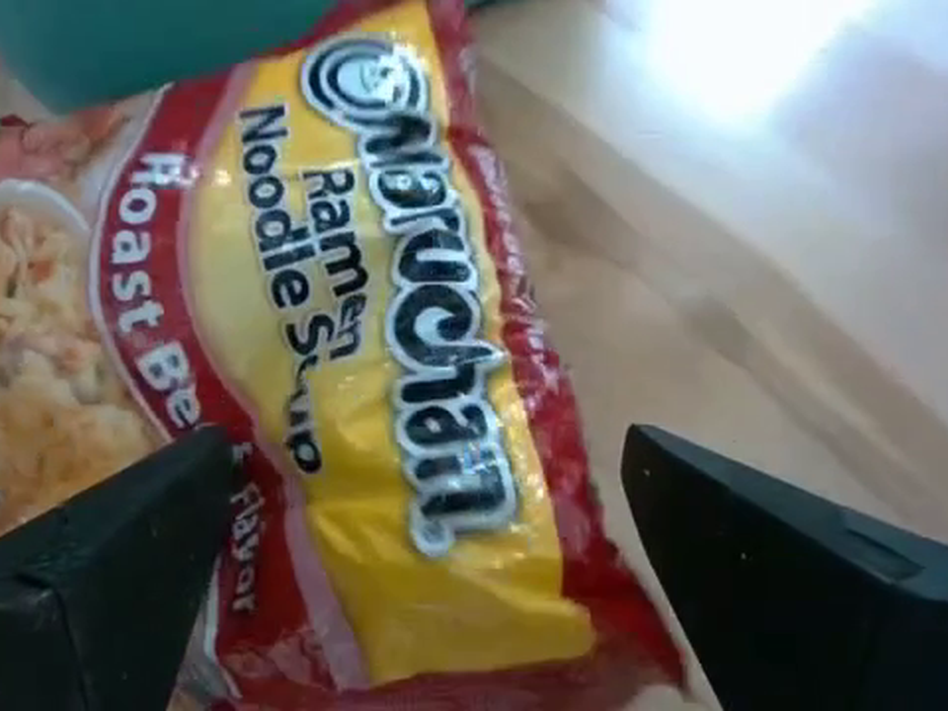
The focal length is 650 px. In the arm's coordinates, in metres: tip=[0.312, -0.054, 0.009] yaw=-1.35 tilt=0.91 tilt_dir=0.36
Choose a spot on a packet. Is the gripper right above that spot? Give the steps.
Packet: at (251, 269)
Spot straight below the gripper: (448, 466)
Gap right in the picture ≈ -0.028 m
Gap up in the picture ≈ 0.026 m
Picture right, in the arm's axes = (cos(yaw), sin(yaw)) = (cos(-1.35), sin(-1.35)) = (0.219, -0.976)
Picture up, in the arm's axes = (-sin(yaw), cos(yaw)) = (0.976, 0.219)
Move = gap right × picture right + gap up × picture up = -0.028 × (0.219, -0.976) + 0.026 × (0.976, 0.219) = (0.019, 0.033) m
Target = tip + move = (0.312, -0.054) + (0.019, 0.033) = (0.331, -0.021) m
Distance to move = √(0.019² + 0.033²) = 0.038 m
Lined up (within 0.02 m)? 0.038 ≥ 0.02, so no
